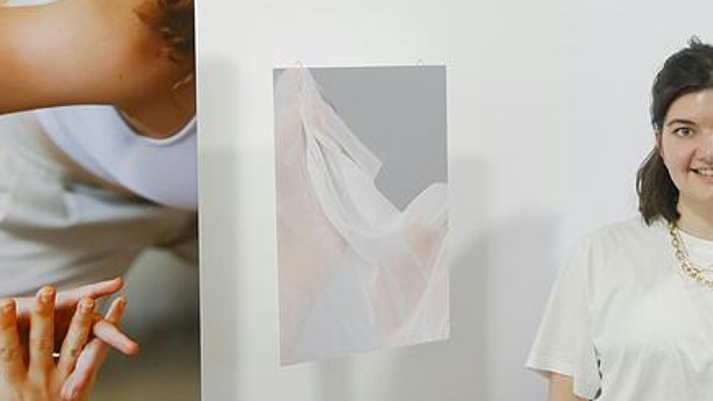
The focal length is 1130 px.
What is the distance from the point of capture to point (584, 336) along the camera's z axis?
1848 millimetres

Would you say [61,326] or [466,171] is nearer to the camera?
[61,326]

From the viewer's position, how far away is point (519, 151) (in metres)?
2.12

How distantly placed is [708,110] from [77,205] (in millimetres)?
973

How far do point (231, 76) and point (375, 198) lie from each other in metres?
0.30

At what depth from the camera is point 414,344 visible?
6.27 feet

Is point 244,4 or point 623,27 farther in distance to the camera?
point 623,27

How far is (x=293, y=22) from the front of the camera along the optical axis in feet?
6.10

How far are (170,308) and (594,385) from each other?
2.32 ft

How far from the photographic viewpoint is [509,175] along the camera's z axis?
211cm

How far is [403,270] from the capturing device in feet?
6.09

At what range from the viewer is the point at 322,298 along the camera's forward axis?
1.78 metres

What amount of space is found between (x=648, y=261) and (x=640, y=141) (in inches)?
19.6

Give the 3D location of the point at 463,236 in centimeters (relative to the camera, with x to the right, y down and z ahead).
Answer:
(20, 7, 206)

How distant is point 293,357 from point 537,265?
24.1 inches

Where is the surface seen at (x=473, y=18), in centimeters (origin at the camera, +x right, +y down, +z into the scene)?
(21, -33, 205)

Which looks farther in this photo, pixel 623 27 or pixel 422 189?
pixel 623 27

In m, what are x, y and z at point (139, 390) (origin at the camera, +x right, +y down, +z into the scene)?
(-0.31, 0.27, 1.63)

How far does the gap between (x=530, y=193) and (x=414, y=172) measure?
0.37 m

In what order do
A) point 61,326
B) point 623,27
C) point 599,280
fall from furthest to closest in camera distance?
point 623,27
point 599,280
point 61,326

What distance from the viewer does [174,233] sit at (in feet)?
5.45

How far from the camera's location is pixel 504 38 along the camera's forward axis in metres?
2.09

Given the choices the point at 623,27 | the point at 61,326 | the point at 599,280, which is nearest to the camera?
the point at 61,326
